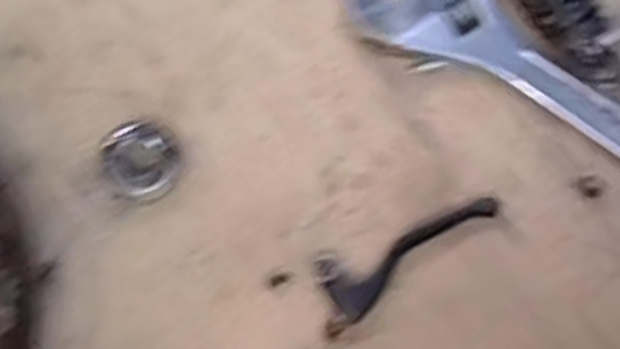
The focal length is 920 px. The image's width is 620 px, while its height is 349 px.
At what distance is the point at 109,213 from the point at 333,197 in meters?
0.15

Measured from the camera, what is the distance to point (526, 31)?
0.62 metres

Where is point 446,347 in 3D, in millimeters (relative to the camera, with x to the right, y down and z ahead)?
(85, 107, 584)

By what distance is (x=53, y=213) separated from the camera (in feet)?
1.98

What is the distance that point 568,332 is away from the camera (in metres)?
0.59

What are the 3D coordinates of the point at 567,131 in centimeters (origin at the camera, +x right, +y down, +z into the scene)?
(17.2, -2.9, 61.8)

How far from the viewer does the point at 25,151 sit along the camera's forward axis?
610mm

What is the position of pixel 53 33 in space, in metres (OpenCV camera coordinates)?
(-0.179, -0.098, 0.630)

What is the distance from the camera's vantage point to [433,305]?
1.931ft

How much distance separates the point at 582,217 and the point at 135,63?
1.041ft

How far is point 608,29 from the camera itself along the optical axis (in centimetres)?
60.4

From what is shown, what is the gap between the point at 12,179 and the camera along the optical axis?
0.60 m

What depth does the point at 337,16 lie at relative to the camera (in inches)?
25.12

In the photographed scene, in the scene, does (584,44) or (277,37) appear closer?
(584,44)

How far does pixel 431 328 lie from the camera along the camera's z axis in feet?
1.92

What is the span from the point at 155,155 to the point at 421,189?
17.7cm

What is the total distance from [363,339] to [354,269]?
0.04 meters

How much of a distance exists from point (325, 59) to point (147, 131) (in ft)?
0.43

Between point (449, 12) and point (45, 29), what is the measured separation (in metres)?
0.28
